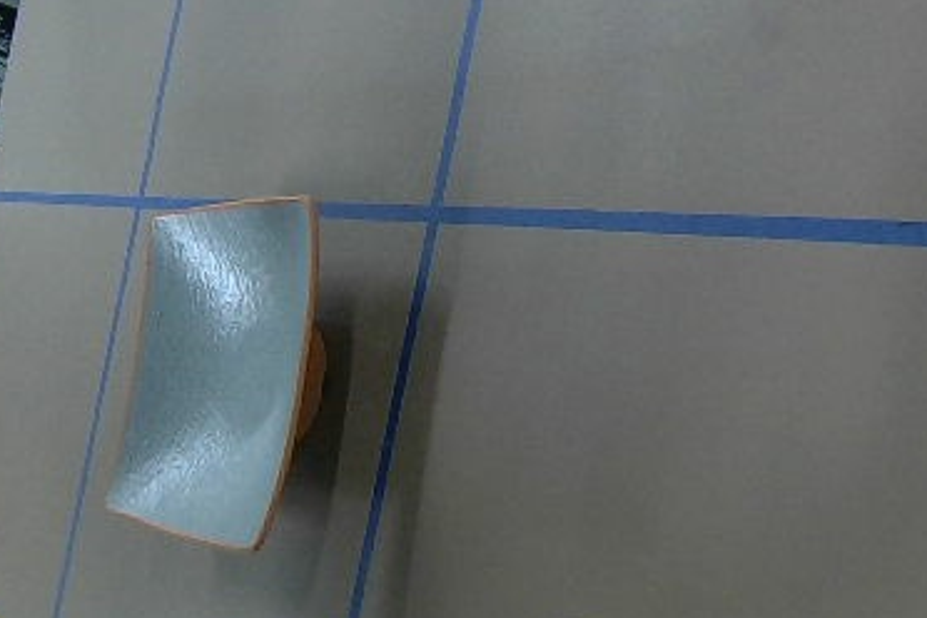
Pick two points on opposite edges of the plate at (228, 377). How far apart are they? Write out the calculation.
Actual size ≈ 21.2 cm
Opposite edges: (198, 538), (253, 199)
Apparent size = √((253 − 198)² + (538 − 199)²) = 343 px
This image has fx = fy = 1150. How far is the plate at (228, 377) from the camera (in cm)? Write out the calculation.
Depth = focal length × actual size / apparent size = 1150 × 21.2 / 343 = 71.1 cm
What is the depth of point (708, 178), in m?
0.533
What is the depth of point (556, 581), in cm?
56.5
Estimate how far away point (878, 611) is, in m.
0.442
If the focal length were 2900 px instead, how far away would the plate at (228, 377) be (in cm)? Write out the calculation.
Depth = focal length × actual size / apparent size = 2900 × 21.2 / 343 = 179.2 cm
